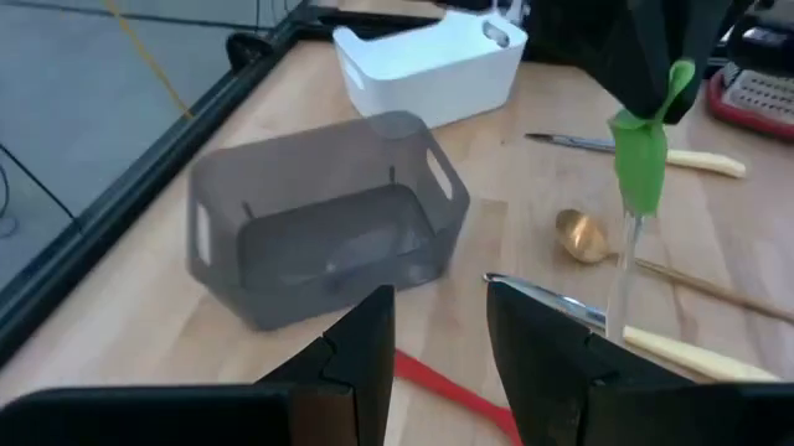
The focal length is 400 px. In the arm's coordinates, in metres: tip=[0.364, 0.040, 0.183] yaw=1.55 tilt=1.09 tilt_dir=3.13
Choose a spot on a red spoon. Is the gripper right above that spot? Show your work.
Red spoon: pixel (412, 371)
Going straight down, the gripper lands: below the image
Offset right in the image: about -0.004 m
Offset up in the image: about 0.054 m
Image right, in the arm's axes = (cos(yaw), sin(yaw)) = (cos(1.55), sin(1.55)) = (0.021, 1.000)
Image up, in the arm's axes = (-sin(yaw), cos(yaw)) = (-1.000, 0.021)
Move = offset right * image right + offset up * image up = -0.004 * (0.021, 1.000) + 0.054 * (-1.000, 0.021) = (-0.054, -0.003) m
Goal = tip + move = (0.364, 0.040) + (-0.054, -0.003) = (0.310, 0.037) m
Length of the move = sqrt((-0.054)^2 + (-0.003)^2) = 0.054 m
Lined up (within 0.02 m)? 0.054 >= 0.02, so no
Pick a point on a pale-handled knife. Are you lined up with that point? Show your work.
Pale-handled knife: pixel (717, 162)
Going straight down, the gripper lands: below the image
Offset right in the image: about 0.305 m
Offset up in the image: about 0.257 m
Image right, in the arm's axes = (cos(yaw), sin(yaw)) = (cos(1.55), sin(1.55)) = (0.021, 1.000)
Image up, in the arm's axes = (-sin(yaw), cos(yaw)) = (-1.000, 0.021)
Move = offset right * image right + offset up * image up = 0.305 * (0.021, 1.000) + 0.257 * (-1.000, 0.021) = (-0.251, 0.310) m
Goal = tip + move = (0.364, 0.040) + (-0.251, 0.310) = (0.113, 0.350) m
Length of the move = sqrt((-0.251)^2 + 0.310^2) = 0.399 m
Lined up (within 0.02 m)? 0.399 >= 0.02, so no
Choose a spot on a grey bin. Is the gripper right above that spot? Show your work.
Grey bin: pixel (326, 214)
Going straight down, the gripper lands: below the image
Offset right in the image: about -0.083 m
Offset up in the image: about 0.207 m
Image right, in the arm's axes = (cos(yaw), sin(yaw)) = (cos(1.55), sin(1.55)) = (0.021, 1.000)
Image up, in the arm's axes = (-sin(yaw), cos(yaw)) = (-1.000, 0.021)
Move = offset right * image right + offset up * image up = -0.083 * (0.021, 1.000) + 0.207 * (-1.000, 0.021) = (-0.209, -0.079) m
Goal = tip + move = (0.364, 0.040) + (-0.209, -0.079) = (0.155, -0.039) m
Length of the move = sqrt((-0.209)^2 + (-0.079)^2) = 0.223 m
Lined up (within 0.02 m)? 0.223 >= 0.02, so no
